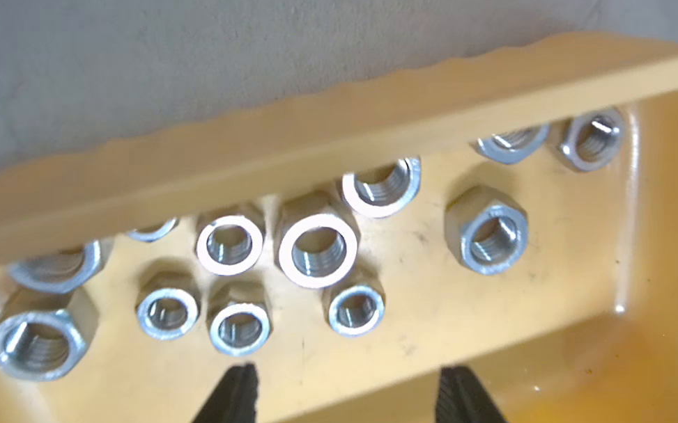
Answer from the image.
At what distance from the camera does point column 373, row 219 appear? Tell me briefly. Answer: Around 6.0 inches.
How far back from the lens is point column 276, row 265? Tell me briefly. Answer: Close to 6.1 inches.
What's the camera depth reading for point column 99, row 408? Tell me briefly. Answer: Somewhere near 6.5 inches.
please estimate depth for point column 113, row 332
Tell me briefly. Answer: Estimated at 6.0 inches.
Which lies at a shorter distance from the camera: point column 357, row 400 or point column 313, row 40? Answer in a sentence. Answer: It looks like point column 313, row 40 is nearer.
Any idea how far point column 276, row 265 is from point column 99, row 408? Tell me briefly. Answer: Around 2.8 inches, point to point.
